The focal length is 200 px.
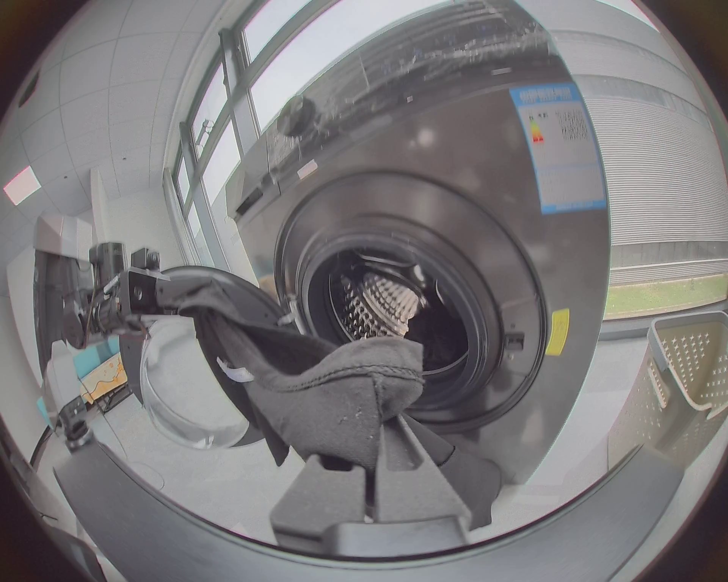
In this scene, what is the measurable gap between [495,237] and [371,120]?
0.171 m

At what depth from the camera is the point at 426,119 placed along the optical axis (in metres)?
0.142

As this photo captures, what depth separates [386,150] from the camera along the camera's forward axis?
0.576ft

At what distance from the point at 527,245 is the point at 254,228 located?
43.3 cm

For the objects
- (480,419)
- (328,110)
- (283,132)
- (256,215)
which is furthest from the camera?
(256,215)

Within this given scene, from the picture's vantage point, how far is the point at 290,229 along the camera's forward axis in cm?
30.5

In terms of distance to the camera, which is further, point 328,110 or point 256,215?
point 256,215

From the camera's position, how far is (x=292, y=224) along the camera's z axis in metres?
0.297

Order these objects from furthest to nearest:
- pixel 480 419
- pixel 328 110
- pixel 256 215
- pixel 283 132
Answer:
pixel 256 215, pixel 480 419, pixel 283 132, pixel 328 110

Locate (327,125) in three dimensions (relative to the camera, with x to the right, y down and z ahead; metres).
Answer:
(-0.042, -0.190, 0.184)

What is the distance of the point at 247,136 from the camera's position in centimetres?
103.2

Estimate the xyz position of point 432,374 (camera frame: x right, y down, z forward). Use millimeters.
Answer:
(138, 168, 367)

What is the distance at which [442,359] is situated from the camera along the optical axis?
0.407 metres

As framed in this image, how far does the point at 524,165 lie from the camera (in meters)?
0.119

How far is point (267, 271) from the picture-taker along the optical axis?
15.49 inches

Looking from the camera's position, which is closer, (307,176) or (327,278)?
(307,176)

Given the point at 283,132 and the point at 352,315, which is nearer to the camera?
the point at 283,132

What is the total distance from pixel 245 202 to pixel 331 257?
22.3 cm

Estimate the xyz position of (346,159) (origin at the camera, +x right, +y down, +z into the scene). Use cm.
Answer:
(-2.1, -15.2, 20.1)

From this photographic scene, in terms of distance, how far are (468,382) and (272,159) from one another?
0.441 meters

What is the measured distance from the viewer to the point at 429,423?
1.063ft

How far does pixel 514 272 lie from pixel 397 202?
14.1cm

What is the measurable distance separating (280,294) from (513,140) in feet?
1.459
